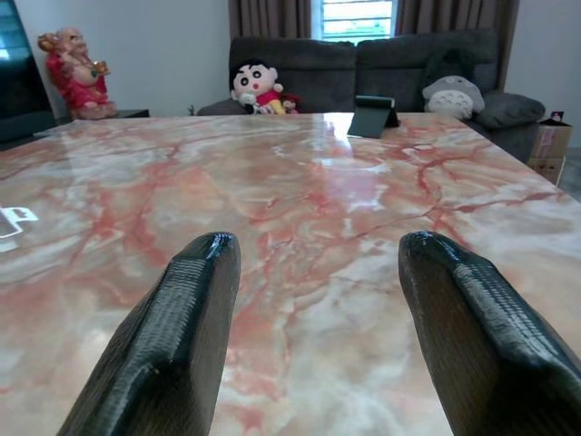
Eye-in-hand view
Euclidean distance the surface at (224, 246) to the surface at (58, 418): 18 cm.
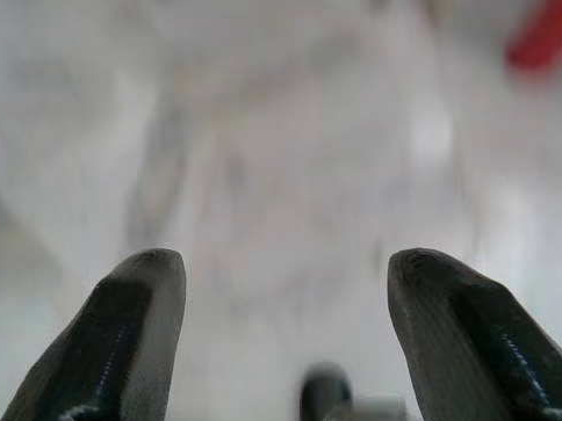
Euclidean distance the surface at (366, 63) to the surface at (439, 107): 16 cm.
